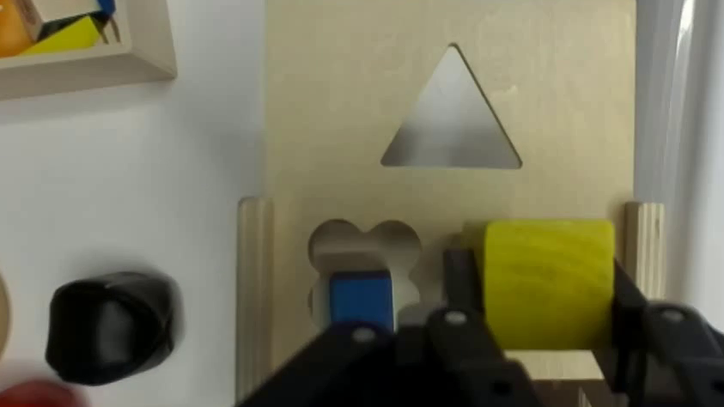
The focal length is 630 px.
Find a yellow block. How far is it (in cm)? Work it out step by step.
Pixel: (549, 285)
Opposite edges: (482, 286), (614, 284)
Size in pixels = √((614 - 482)² + (286 - 284)²) = 132 px
True size ≈ 3.0 cm
Distance = focal length × true size / size in pixels = 630 × 3.0 / 132 = 14.3 cm
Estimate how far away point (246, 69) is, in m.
0.34
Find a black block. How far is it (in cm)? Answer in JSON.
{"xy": [112, 326], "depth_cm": 29.6}
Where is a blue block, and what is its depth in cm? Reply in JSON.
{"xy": [361, 300], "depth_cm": 30.2}
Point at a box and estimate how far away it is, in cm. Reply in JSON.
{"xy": [337, 106], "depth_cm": 21.2}
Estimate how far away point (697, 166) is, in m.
0.23
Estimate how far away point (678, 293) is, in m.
0.24
